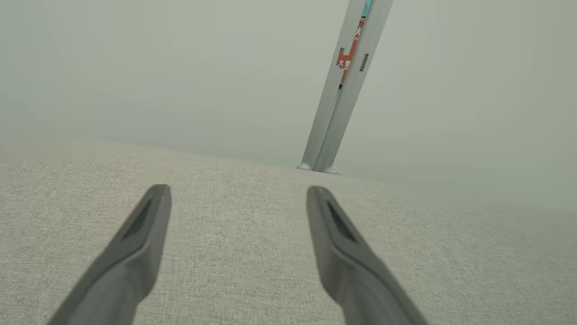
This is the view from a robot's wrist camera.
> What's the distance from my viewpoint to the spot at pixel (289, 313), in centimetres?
24.7 centimetres.
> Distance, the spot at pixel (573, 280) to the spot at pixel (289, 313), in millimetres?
330 millimetres.
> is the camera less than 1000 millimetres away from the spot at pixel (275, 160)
Yes.
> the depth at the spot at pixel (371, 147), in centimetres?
82.4 centimetres.
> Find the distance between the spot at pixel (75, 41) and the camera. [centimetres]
61.5 centimetres.
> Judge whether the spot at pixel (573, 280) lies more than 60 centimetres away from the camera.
No.
